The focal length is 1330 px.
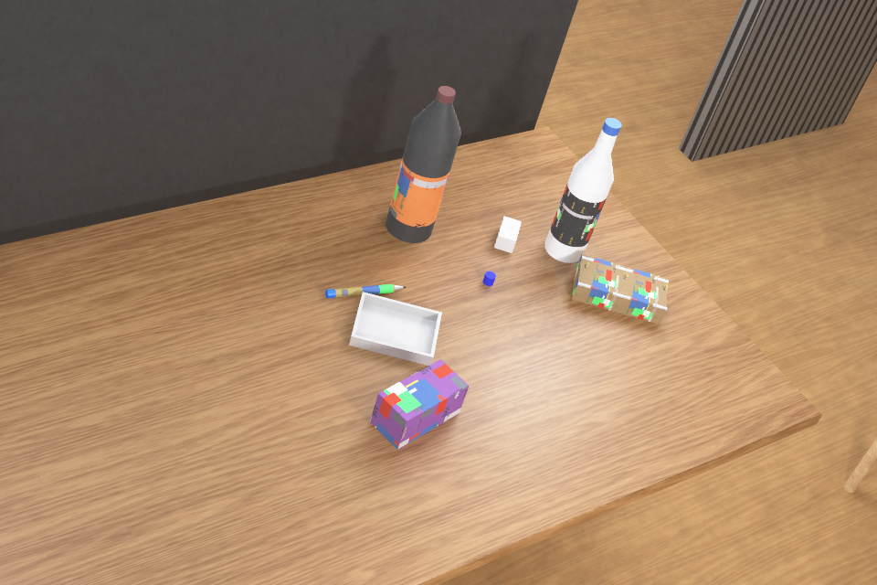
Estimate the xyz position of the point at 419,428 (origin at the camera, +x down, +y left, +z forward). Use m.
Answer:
(0.212, 0.029, 2.090)

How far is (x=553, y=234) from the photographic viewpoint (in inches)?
97.93

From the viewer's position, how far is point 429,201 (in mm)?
2382

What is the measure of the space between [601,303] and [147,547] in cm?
96.5

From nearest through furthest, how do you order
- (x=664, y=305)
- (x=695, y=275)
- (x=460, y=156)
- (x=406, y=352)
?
(x=406, y=352)
(x=664, y=305)
(x=460, y=156)
(x=695, y=275)

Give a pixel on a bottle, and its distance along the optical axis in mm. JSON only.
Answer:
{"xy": [425, 169], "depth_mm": 2329}

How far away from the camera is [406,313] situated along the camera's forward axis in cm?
230.3

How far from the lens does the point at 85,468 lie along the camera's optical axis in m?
1.925

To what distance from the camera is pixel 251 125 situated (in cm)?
240.3

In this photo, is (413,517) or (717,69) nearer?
(413,517)

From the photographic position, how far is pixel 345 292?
90.28 inches

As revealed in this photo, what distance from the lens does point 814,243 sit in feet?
12.369

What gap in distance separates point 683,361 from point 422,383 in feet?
1.777

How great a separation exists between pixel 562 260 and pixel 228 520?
2.891 feet

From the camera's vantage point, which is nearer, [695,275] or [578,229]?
[578,229]

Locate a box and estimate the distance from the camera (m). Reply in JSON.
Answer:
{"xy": [418, 403], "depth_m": 2.068}

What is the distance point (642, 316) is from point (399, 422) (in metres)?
0.596

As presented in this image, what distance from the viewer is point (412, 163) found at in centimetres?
233.3

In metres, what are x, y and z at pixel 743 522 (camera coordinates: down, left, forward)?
(0.508, -0.674, 2.953)
